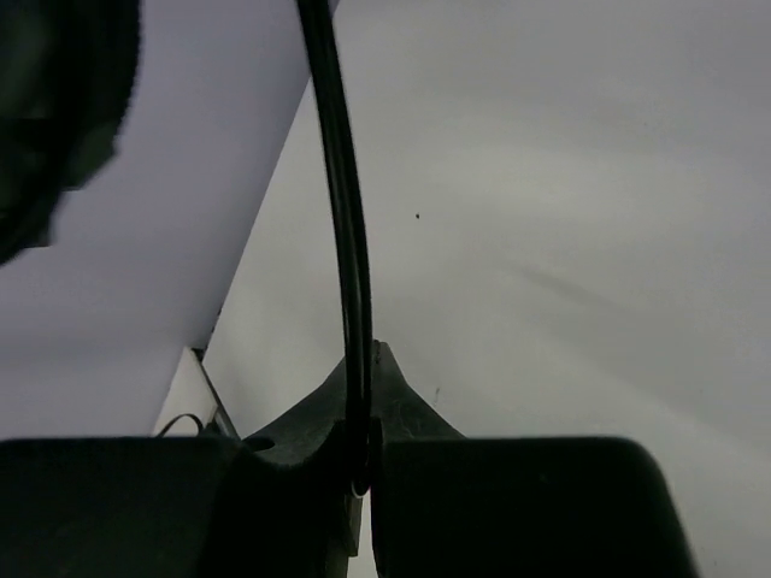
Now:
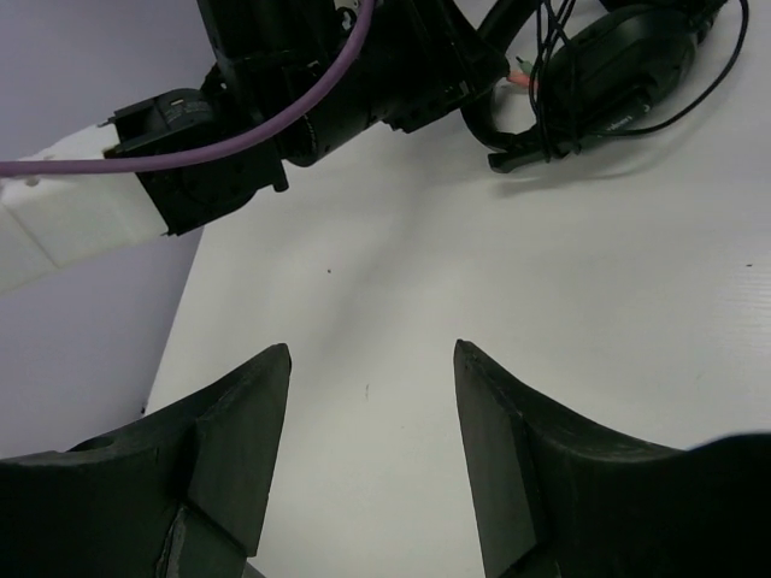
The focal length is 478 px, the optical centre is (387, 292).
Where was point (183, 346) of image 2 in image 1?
[261, 248]
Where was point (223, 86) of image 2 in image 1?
moved
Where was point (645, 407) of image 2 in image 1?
out of view
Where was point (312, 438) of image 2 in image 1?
hidden
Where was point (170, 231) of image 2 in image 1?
moved
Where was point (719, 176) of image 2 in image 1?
out of view
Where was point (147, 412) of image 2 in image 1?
[224, 308]
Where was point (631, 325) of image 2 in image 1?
out of view
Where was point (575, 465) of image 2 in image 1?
on the gripper
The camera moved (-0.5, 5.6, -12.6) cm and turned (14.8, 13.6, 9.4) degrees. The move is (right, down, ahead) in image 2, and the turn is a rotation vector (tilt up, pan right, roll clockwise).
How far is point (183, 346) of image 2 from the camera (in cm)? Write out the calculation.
In image 1: (261, 248)
Lens distortion: small
Without the rotation = (261, 248) rotated by (-14.8, -13.6, -9.4) degrees = (130, 408)
Shift in y = 408 - 346 = 62 px
Pixels from centre = 408 - 292 = 116 px
Depth = (focal length × move down - pixels from centre × move ahead) / shift = (478 × 5.6 - 116 × (-12.6)) / 62 = (2676.8 - (-1461.6)) / 62 = 4138.4 / 62 = 66.7 cm
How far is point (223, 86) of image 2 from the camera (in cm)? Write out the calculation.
In image 1: it moved, so can't triangulate
Estimated depth ≈ 28.1 cm
